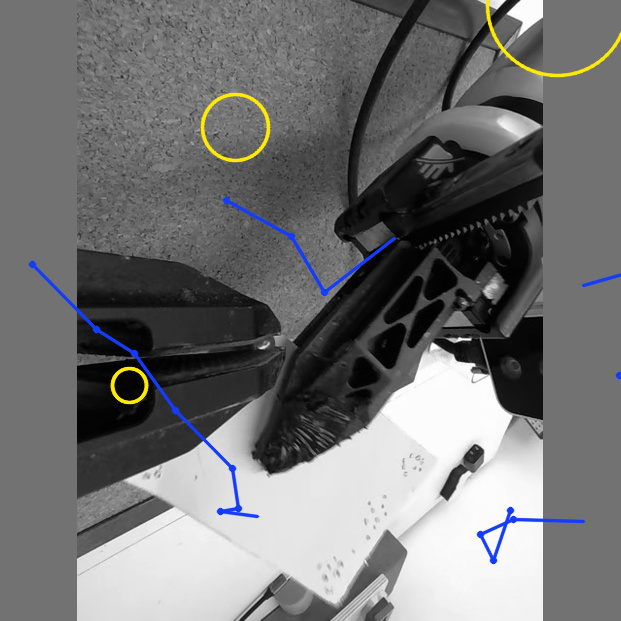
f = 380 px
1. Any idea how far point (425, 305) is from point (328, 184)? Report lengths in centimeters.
around 11.3 centimeters
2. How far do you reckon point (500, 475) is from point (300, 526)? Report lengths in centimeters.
around 84.2 centimeters
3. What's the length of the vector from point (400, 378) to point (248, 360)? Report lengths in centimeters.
around 4.3 centimeters
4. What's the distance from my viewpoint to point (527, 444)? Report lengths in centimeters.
around 85.0 centimeters
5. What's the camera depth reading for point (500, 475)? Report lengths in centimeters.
around 78.9 centimeters
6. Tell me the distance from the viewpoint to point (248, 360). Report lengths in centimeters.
around 8.3 centimeters
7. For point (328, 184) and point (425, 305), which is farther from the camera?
point (328, 184)
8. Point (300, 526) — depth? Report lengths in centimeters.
around 10.9 centimeters
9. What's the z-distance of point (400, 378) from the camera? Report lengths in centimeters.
around 10.2 centimeters
